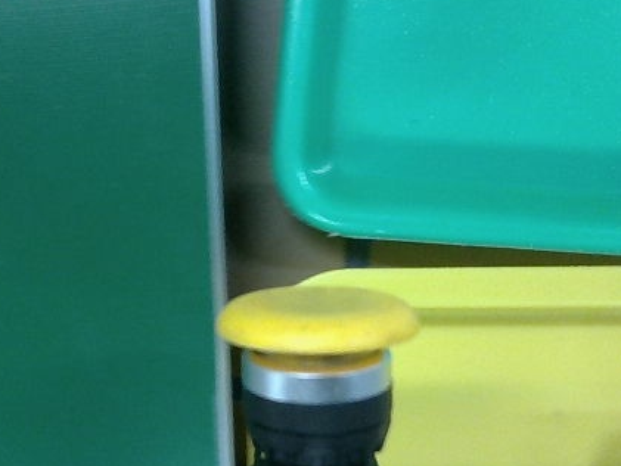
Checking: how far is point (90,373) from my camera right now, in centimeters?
20.3

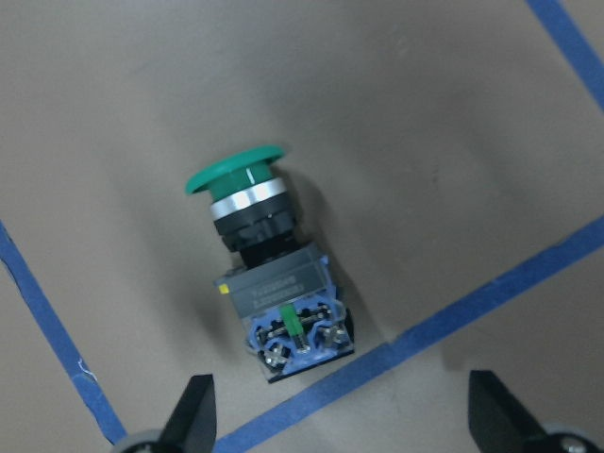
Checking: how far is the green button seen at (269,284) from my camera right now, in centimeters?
16.1

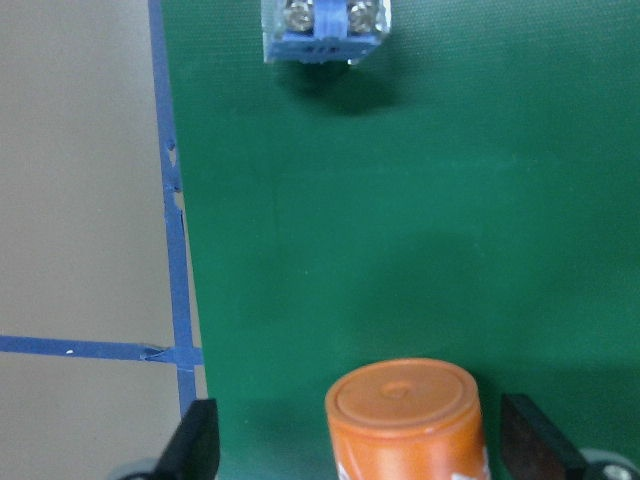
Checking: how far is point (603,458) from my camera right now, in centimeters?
15.6

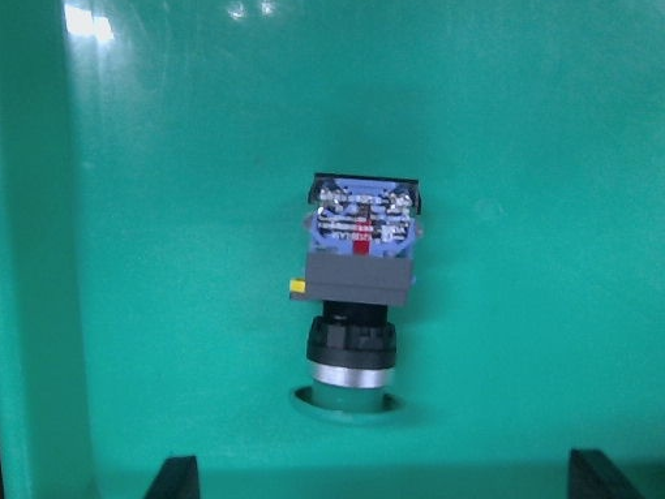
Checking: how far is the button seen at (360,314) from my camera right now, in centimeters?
18.8

